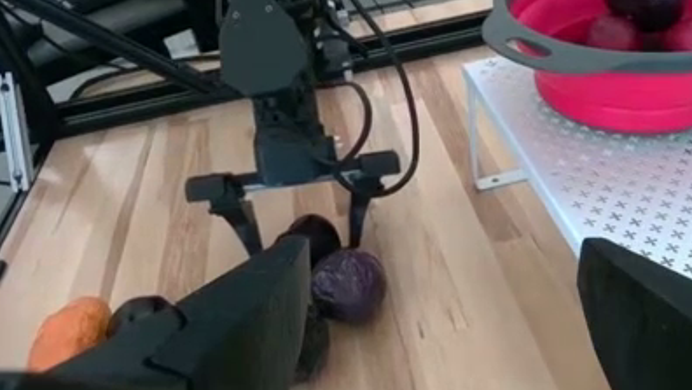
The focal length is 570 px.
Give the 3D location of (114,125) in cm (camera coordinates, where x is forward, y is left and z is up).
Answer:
(81.5, 32.3, 9.9)

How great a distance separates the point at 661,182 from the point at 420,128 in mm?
360

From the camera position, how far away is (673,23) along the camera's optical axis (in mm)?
397

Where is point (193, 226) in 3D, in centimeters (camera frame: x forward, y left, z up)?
(61.6, 16.0, -3.2)

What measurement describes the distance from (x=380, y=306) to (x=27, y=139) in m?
0.544

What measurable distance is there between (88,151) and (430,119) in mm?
460

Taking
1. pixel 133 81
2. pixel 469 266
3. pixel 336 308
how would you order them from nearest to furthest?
pixel 336 308
pixel 469 266
pixel 133 81

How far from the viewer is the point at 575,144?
1.247ft

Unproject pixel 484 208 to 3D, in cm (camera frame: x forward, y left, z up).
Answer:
(54.8, -13.7, -1.4)

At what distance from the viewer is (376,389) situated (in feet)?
1.398

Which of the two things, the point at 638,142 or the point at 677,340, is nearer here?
the point at 677,340

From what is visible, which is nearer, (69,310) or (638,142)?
(638,142)

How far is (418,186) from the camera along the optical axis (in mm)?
593

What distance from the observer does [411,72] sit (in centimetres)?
78.2

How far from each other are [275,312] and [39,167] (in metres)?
0.791

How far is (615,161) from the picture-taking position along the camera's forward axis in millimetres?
360

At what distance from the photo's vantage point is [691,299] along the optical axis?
0.244ft

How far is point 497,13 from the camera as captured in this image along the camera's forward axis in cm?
37.0

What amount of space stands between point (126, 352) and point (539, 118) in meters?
0.390

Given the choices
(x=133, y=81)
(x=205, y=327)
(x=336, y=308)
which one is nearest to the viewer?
(x=205, y=327)

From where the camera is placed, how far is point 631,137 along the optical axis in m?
0.373

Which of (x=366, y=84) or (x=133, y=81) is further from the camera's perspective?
(x=133, y=81)

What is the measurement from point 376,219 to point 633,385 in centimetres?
48.3
